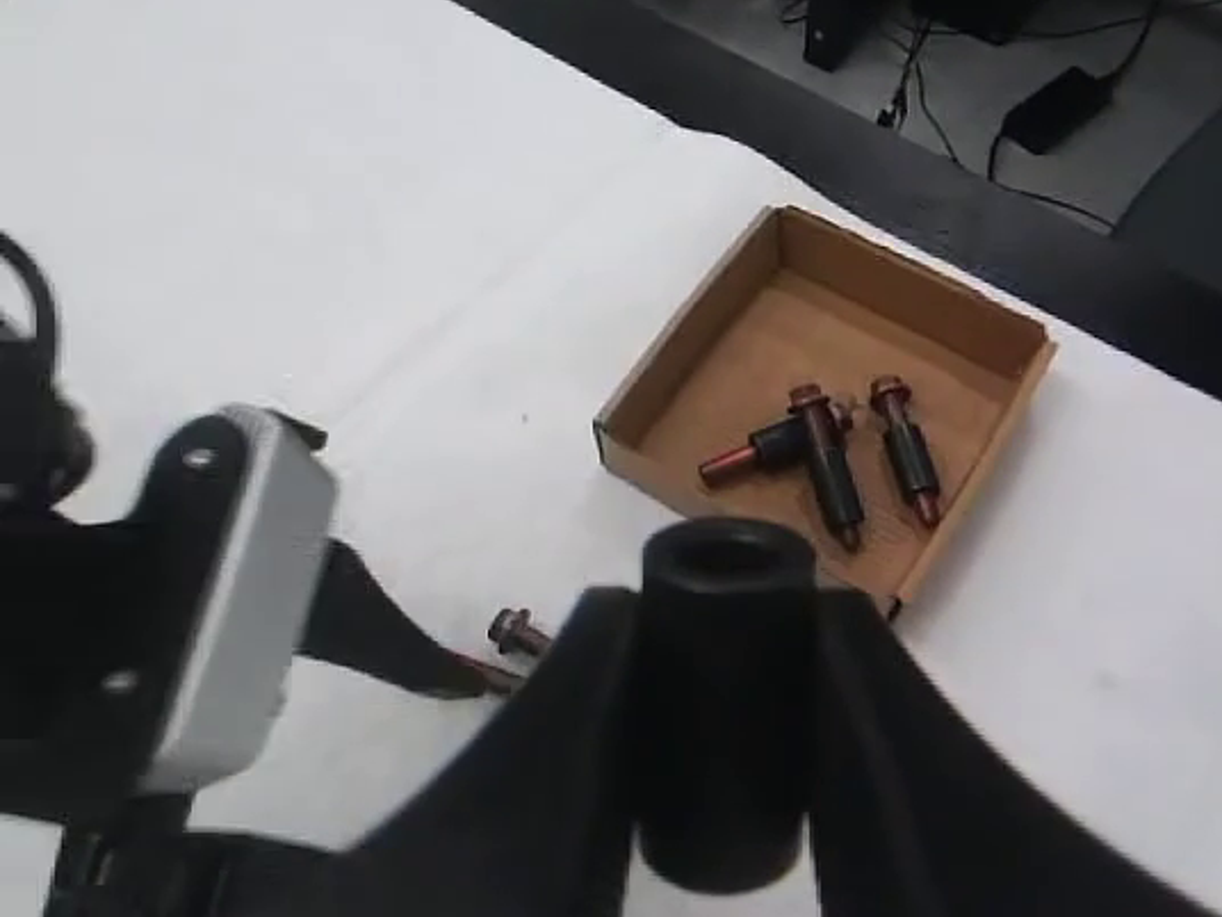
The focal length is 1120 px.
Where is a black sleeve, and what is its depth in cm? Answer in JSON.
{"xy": [726, 778], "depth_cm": 10.8}
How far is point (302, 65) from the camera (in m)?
0.658
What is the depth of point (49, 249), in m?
0.577
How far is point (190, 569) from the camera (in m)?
0.206
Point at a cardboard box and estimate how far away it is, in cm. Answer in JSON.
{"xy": [664, 372], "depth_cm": 51.5}
